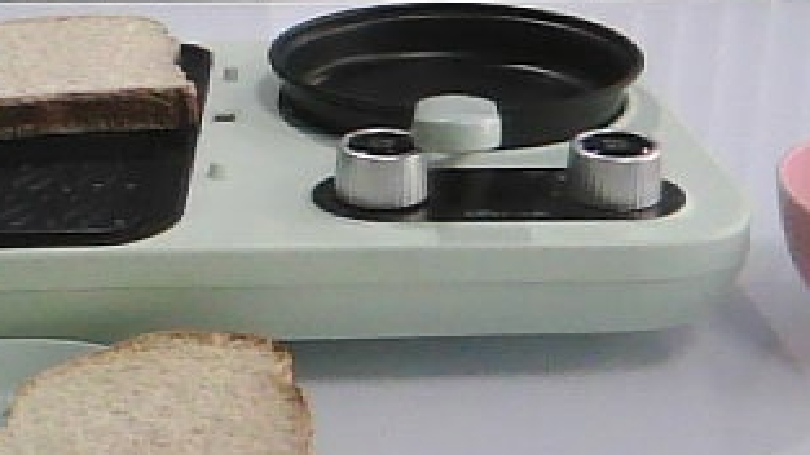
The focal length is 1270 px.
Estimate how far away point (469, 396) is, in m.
0.454
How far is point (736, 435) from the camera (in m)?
0.429
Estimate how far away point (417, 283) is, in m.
0.428
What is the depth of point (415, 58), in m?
0.640
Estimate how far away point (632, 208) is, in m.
0.445
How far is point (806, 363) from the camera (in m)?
0.474
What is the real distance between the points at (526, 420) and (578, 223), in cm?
7.1
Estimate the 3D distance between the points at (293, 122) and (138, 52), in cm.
9.5
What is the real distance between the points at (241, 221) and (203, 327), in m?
0.041
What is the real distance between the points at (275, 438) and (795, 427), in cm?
18.8
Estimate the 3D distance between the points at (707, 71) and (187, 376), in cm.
52.6
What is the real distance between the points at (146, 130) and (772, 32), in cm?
55.0
